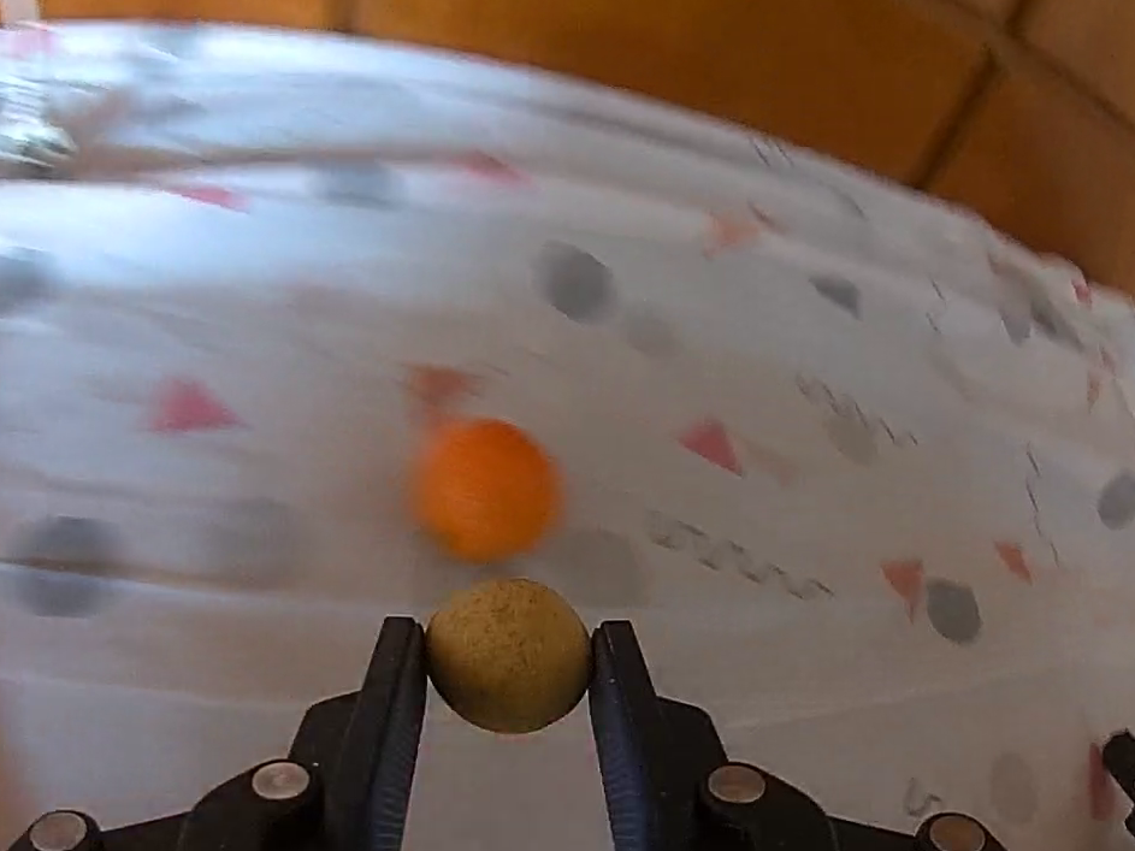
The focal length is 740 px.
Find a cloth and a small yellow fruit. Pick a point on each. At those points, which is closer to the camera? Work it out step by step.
Cloth: pixel (750, 377), depth ≈ 29.9 cm
Small yellow fruit: pixel (507, 656), depth ≈ 10.7 cm
Depths: 10.7 < 29.9
Closer: small yellow fruit
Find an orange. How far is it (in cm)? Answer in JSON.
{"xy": [483, 489], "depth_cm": 18.9}
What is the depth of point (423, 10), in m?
0.337
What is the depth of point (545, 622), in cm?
11.0
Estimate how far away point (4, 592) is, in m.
0.159
